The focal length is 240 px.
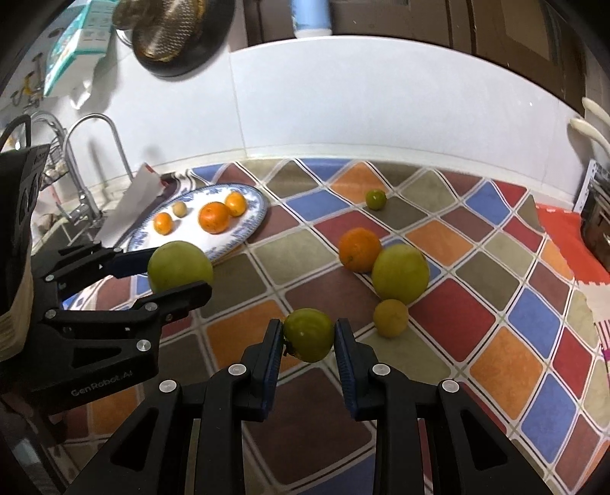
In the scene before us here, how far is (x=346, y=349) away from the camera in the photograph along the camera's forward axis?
0.09m

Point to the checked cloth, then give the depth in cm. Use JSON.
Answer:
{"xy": [496, 305], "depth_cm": 17.2}

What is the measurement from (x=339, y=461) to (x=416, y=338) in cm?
10.8

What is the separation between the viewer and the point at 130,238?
31.2 centimetres

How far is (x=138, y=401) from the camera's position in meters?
0.13

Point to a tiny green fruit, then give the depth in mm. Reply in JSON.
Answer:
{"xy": [376, 199], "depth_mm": 287}

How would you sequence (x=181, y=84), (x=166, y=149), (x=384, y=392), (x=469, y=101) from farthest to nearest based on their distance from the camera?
(x=166, y=149) → (x=181, y=84) → (x=469, y=101) → (x=384, y=392)

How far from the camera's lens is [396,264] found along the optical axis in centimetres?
17.1

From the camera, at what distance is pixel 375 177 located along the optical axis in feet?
1.07

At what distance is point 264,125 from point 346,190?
0.583ft

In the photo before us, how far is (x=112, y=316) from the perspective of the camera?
81mm

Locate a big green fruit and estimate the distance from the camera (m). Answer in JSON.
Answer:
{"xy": [400, 273], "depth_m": 0.167}

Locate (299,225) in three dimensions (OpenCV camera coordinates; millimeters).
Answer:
(-11, -45, 284)

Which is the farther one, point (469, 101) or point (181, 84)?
point (181, 84)

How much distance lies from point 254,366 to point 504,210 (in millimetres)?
413

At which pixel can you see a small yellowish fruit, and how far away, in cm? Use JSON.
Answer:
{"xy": [391, 318], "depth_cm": 15.8}

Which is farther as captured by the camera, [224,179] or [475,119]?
[224,179]

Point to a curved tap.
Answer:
(117,140)

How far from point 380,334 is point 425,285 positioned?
53 millimetres

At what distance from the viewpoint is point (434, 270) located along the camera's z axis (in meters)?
0.21

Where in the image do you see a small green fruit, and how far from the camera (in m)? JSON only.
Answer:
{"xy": [309, 335], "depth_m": 0.105}

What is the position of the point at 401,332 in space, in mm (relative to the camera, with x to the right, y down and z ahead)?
(69, 52, 159)

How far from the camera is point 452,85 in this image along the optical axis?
0.23 m
